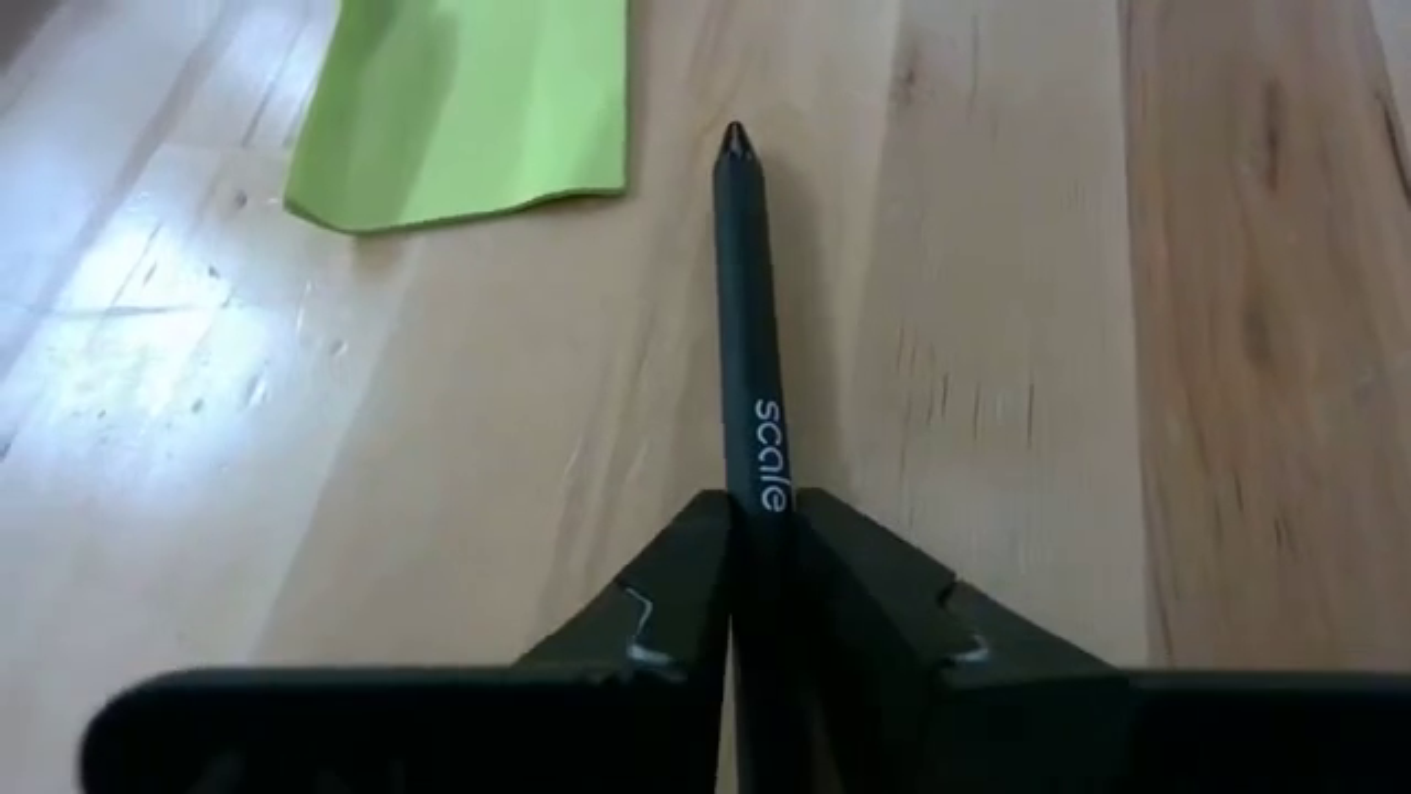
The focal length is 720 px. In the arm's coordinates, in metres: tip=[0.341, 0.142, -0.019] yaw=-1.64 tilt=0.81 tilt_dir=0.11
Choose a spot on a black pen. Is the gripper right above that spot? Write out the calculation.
Black pen: pixel (744, 331)
Going straight down, the gripper lands at: (775, 527)
Error right in the picture: about -0.002 m
Error up in the picture: about 0.025 m
Picture right, in the arm's axes = (cos(yaw), sin(yaw)) = (cos(-1.64), sin(-1.64)) = (-0.069, -0.998)
Picture up, in the arm's axes = (-sin(yaw), cos(yaw)) = (0.998, -0.069)
Move = error right * picture right + error up * picture up = -0.002 * (-0.069, -0.998) + 0.025 * (0.998, -0.069) = (0.025, 0.000) m
Target = tip + move = (0.341, 0.142) + (0.025, 0.000) = (0.366, 0.142) m
Distance to move = sqrt(0.025^2 + 0.000^2) = 0.025 m
Lined up (within 0.02 m)? 0.025 >= 0.02, so no
